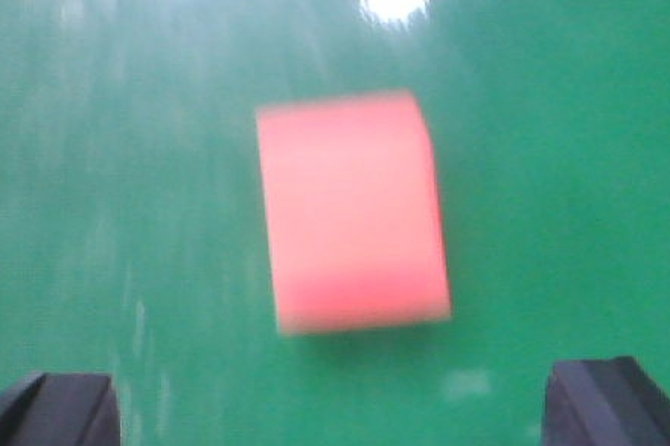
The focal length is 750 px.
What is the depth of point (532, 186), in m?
0.181
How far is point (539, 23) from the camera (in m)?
0.185
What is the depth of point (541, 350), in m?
0.179
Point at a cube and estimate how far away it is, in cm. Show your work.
Location: (352, 210)
Opposite edges: (267, 222), (439, 203)
Apparent size = √((439 - 267)² + (222 - 203)²) = 173 px
True size ≈ 3.5 cm
Distance from the camera = focal length × true size / apparent size = 750 × 3.5 / 173 = 15.2 cm
